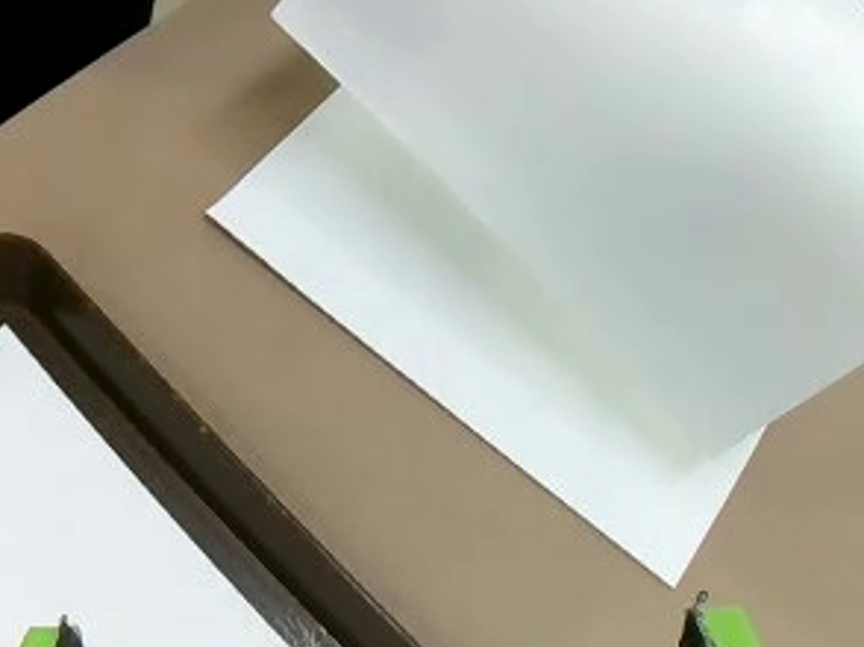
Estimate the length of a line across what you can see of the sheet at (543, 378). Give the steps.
Actual size ~ 29.6 cm
Opposite edges: (274, 151), (712, 520)
Size in the image = sqrt((712 - 274)**2 + (520 - 151)**2) = 573 px
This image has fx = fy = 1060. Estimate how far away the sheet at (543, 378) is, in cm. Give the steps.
Depth = focal length * actual size / size in the image = 1060 * 29.6 / 573 = 54.8 cm
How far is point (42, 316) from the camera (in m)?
0.483
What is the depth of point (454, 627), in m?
0.468
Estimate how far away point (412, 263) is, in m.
0.540
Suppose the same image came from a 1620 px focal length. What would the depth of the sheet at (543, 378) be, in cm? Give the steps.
Depth = focal length * actual size / size in the image = 1620 * 29.6 / 573 = 83.7 cm
